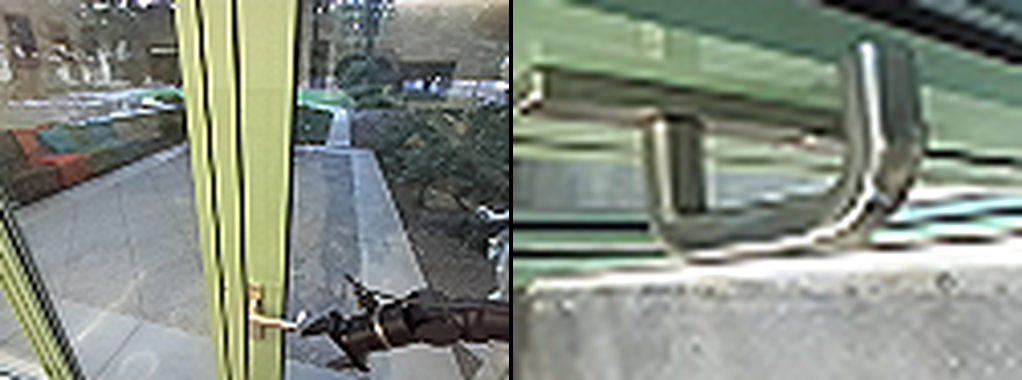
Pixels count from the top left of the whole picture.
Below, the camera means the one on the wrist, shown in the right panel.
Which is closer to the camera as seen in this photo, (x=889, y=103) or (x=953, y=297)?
(x=889, y=103)

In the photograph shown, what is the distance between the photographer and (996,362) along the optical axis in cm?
130.9

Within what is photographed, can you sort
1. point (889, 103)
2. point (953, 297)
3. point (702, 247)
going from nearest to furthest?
1. point (889, 103)
2. point (702, 247)
3. point (953, 297)

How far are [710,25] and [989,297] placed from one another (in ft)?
4.171

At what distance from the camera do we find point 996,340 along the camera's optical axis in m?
1.315

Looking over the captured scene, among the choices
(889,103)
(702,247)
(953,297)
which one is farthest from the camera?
(953,297)

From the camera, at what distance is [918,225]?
1450mm

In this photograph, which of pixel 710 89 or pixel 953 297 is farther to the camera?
pixel 953 297

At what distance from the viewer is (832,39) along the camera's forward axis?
232 millimetres

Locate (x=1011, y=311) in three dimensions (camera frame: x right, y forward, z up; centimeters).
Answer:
(51.0, 129.3, -25.8)

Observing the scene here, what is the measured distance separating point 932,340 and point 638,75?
1.342 metres

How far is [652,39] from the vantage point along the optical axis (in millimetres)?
209

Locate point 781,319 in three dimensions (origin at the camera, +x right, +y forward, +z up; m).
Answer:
(0.046, 1.922, -0.380)

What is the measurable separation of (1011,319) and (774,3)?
123.3 centimetres

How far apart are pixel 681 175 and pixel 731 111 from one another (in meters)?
0.035

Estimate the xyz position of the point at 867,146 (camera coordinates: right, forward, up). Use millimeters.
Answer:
(26, 169, 11)

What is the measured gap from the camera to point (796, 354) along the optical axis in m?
1.851

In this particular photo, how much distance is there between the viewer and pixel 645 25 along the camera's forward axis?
19.8 cm

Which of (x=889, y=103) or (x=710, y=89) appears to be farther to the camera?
(x=710, y=89)

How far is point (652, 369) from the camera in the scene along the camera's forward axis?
2516 millimetres

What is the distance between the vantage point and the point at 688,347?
2.322m

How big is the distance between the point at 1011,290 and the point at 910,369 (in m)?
0.343

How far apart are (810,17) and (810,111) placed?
3.10 inches
